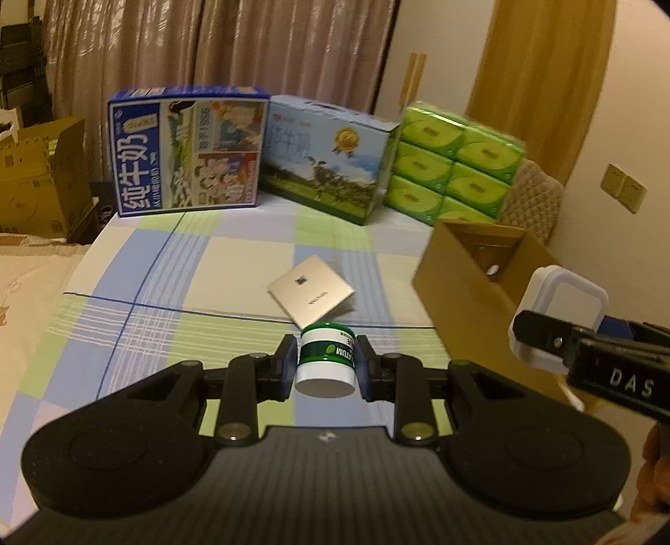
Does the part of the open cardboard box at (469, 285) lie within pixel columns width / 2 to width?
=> Yes
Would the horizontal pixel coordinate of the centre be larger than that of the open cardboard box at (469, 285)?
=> No
